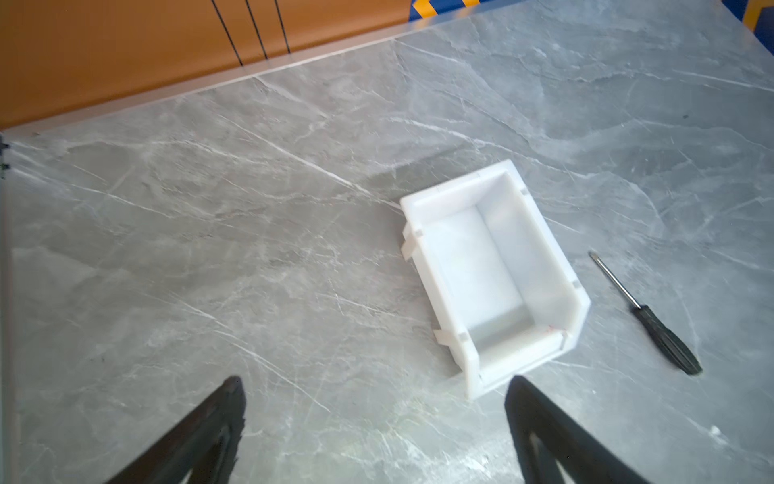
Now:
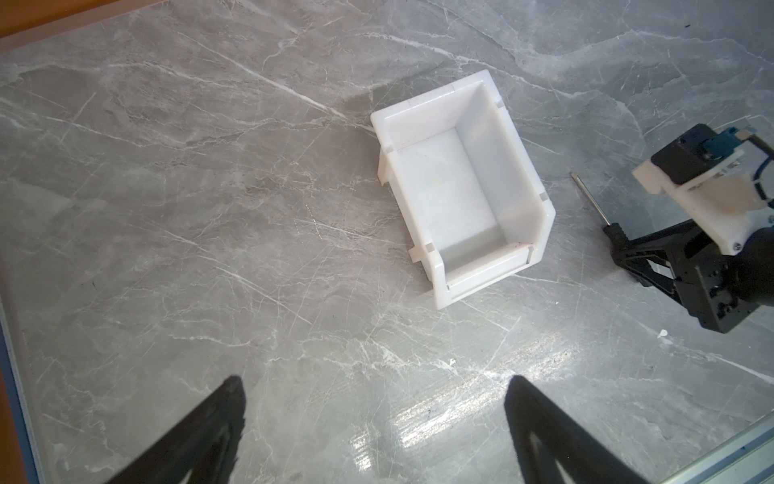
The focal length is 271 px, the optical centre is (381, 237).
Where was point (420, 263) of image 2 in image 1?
[447, 346]
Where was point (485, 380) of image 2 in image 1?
out of view
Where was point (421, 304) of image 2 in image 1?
[447, 390]
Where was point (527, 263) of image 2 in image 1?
[561, 349]
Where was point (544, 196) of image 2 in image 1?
[577, 284]
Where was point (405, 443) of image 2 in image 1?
out of view
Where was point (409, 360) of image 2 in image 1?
[436, 458]
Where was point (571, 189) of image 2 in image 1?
[595, 268]
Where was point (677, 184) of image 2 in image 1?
moved
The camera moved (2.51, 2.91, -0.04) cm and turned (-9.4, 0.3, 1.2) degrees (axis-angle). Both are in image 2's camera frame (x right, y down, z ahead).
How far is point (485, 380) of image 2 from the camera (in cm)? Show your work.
Same point in image 1: out of view, so can't triangulate
Estimated depth ≈ 29.1 cm
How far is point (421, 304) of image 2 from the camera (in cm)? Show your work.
Same point in image 1: (447, 390)
Lens distortion: small, but non-square pixels can throw off triangulation
Estimated depth ≈ 29.9 cm
